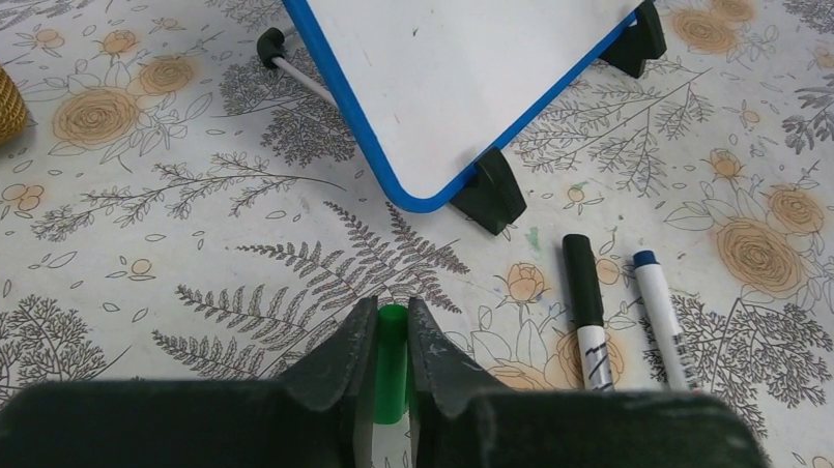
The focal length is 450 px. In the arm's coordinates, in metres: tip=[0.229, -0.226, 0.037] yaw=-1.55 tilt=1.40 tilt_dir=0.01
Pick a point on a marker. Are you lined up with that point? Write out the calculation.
Marker: pixel (582, 274)
Where the gripper would land if lowered vertically: (390, 309)
Offset right in the picture ≈ 0.082 m
Offset up in the picture ≈ 0.026 m
Picture right, in the arm's axes = (cos(yaw), sin(yaw)) = (cos(-1.55), sin(-1.55)) = (0.021, -1.000)
Picture up, in the arm's axes = (-sin(yaw), cos(yaw)) = (1.000, 0.021)
Move = offset right × picture right + offset up × picture up = 0.082 × (0.021, -1.000) + 0.026 × (1.000, 0.021) = (0.028, -0.081) m
Goal = tip + move = (0.229, -0.226) + (0.028, -0.081) = (0.257, -0.307) m
Length of the move = √(0.028² + (-0.081)²) = 0.086 m
Lined up (within 0.02 m)? 0.086 ≥ 0.02, so no
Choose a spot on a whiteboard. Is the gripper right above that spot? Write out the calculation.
Whiteboard: pixel (438, 67)
Where the gripper would land if lowered vertically: (390, 309)
Offset right in the picture ≈ 0.016 m
Offset up in the picture ≈ 0.090 m
Picture right, in the arm's axes = (cos(yaw), sin(yaw)) = (cos(-1.55), sin(-1.55)) = (0.021, -1.000)
Picture up, in the arm's axes = (-sin(yaw), cos(yaw)) = (1.000, 0.021)
Move = offset right × picture right + offset up × picture up = 0.016 × (0.021, -1.000) + 0.090 × (1.000, 0.021) = (0.090, -0.014) m
Goal = tip + move = (0.229, -0.226) + (0.090, -0.014) = (0.319, -0.240) m
Length of the move = √(0.090² + (-0.014)²) = 0.091 m
Lined up (within 0.02 m)? 0.091 ≥ 0.02, so no
